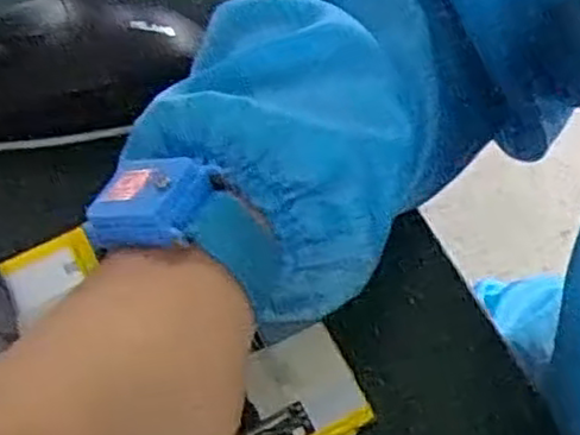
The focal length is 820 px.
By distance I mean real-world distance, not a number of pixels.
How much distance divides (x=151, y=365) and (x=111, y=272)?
33 millimetres

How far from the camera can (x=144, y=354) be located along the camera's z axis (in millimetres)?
212

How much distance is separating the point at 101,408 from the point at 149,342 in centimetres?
2.0

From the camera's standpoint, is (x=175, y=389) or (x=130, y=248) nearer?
(x=175, y=389)

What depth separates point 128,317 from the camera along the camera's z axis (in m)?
0.217

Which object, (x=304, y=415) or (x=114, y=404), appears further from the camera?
(x=304, y=415)

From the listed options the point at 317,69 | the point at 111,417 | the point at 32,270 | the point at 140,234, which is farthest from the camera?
the point at 32,270

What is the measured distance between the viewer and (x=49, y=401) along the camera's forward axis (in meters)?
0.206

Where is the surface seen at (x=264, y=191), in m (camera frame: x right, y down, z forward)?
(-0.008, -0.008, 0.244)

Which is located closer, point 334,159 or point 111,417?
point 111,417

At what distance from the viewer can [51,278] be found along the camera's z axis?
32.3 cm

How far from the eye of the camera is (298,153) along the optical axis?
0.825 feet

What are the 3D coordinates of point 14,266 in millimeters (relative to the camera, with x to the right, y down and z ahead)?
(-109, 19, 325)

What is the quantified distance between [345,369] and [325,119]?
0.092 meters

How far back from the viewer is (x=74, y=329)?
21.7 centimetres

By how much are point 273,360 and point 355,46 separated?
0.113 m

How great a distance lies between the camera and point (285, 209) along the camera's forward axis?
24.7 centimetres

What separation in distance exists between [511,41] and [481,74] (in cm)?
1.8

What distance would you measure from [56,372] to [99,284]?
28 millimetres

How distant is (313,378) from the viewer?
0.291 metres

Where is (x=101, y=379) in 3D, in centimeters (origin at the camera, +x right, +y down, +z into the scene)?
(-4.8, 4.1, 20.8)

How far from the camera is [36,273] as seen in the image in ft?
1.061

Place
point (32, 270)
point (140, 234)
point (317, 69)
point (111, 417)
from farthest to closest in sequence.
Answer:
1. point (32, 270)
2. point (317, 69)
3. point (140, 234)
4. point (111, 417)
